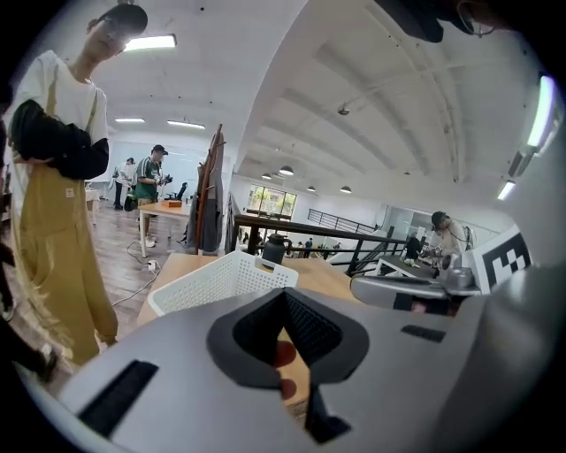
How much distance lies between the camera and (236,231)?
3.082 feet

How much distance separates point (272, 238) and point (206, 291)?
49.1cm

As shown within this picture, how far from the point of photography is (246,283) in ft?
1.573

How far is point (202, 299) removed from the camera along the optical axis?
1.068ft

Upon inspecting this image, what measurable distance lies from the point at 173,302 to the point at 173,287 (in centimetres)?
3.7

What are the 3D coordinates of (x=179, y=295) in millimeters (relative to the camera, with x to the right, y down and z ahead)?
(-243, 166, 242)

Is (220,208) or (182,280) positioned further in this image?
(220,208)

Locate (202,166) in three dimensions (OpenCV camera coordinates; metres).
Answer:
(-0.662, -0.474, 0.939)

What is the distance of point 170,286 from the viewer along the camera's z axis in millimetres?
220

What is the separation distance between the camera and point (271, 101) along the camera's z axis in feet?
3.407

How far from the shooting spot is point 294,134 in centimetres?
404.9

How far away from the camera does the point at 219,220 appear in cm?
116.8

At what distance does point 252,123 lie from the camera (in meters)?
1.538

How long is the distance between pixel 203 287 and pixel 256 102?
63.76 inches

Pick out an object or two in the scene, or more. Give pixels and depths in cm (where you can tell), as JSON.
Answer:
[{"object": "yellow apron", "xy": [63, 203]}, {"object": "basket", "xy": [220, 280], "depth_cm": 40.4}]

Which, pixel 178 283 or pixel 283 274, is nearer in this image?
pixel 178 283

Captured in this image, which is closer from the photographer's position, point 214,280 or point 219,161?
point 214,280

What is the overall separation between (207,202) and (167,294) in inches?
37.98
